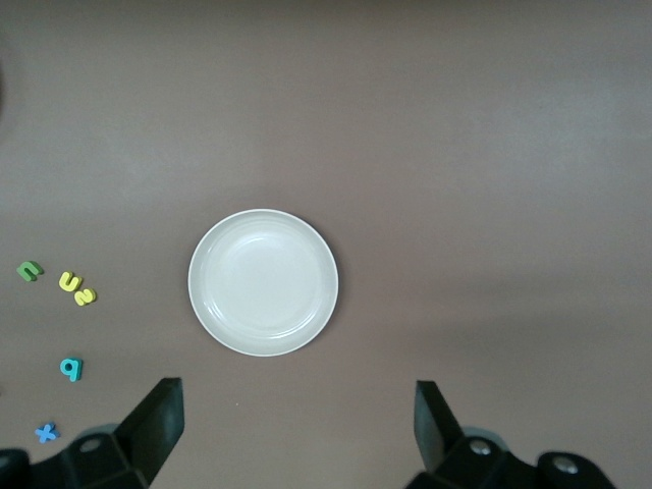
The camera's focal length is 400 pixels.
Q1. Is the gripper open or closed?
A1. The gripper is open, with its two black fingers wide apart.

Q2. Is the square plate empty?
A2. Yes, but the plate is round.

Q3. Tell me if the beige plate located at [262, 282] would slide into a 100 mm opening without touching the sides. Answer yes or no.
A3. No

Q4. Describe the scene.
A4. An empty round white plate sits on a plain greyish-brown surface. To its left are several small colourful pieces shaped like letters or symbols, in green, yellow and blue. Two black gripper fingers reach in from the bottom edge.

